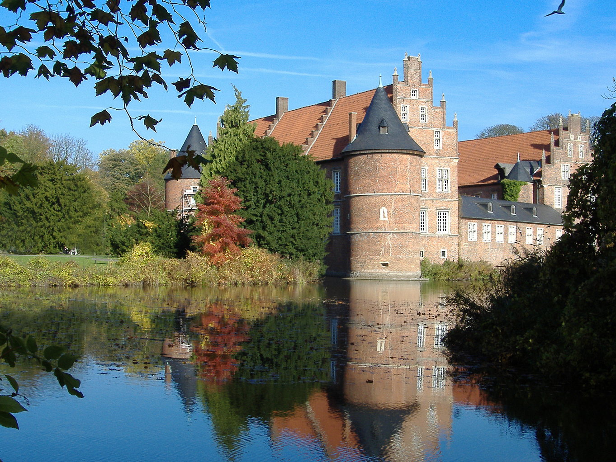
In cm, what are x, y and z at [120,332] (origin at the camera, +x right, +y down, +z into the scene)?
(-370, 200, 1309)

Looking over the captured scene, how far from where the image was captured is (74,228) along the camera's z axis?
154 feet

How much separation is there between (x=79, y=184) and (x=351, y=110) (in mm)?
19920

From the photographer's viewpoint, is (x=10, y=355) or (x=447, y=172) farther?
(x=447, y=172)

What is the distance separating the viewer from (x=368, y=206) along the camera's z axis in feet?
130

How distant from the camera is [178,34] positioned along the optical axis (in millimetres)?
5259

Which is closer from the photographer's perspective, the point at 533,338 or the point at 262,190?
the point at 533,338

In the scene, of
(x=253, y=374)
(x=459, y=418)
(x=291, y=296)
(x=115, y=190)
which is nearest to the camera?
(x=459, y=418)

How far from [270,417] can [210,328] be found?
23.8 ft

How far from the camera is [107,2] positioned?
517 cm

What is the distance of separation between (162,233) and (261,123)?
24.7 m

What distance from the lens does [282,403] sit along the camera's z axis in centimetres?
764

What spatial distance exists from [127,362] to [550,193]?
51.4m

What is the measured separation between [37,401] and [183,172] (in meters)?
48.6

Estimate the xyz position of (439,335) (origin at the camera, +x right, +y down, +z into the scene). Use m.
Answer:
(2.81, 2.24, 13.97)

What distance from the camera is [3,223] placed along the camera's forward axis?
122 inches

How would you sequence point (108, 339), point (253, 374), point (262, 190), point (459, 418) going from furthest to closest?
point (262, 190) → point (108, 339) → point (253, 374) → point (459, 418)

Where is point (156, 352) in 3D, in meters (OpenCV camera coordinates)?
(-2.50, 2.01, 10.88)

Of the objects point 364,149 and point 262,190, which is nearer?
point 262,190

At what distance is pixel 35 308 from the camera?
16.3m

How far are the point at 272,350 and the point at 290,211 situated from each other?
22.4 m

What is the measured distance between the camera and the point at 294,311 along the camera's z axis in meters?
18.4

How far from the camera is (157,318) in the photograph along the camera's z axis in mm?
15551
